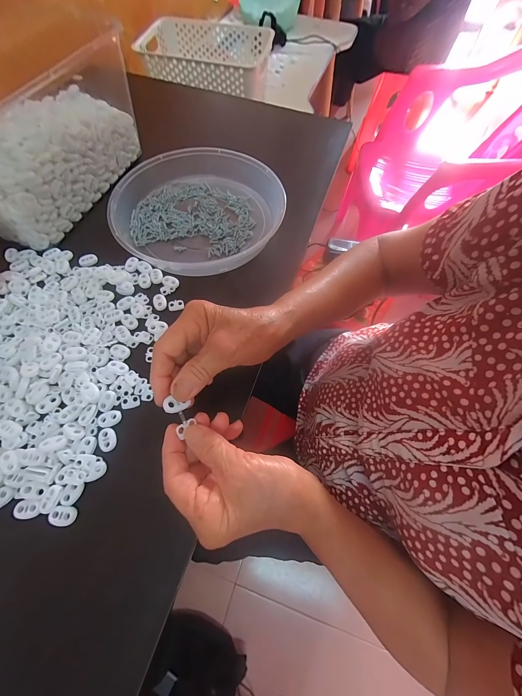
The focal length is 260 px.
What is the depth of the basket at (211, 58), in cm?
66.0
